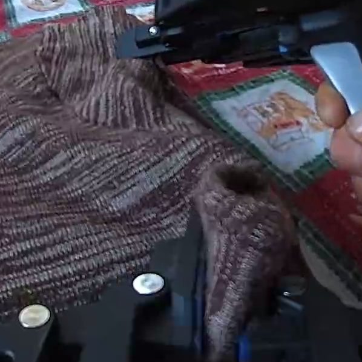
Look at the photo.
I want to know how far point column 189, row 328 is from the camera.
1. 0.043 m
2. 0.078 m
2.
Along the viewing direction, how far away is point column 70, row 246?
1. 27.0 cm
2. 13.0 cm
2.
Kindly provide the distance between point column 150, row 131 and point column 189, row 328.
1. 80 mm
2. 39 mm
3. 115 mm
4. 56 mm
3.
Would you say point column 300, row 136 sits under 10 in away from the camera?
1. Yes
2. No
1.
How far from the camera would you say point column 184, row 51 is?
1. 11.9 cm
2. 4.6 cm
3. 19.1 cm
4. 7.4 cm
3.
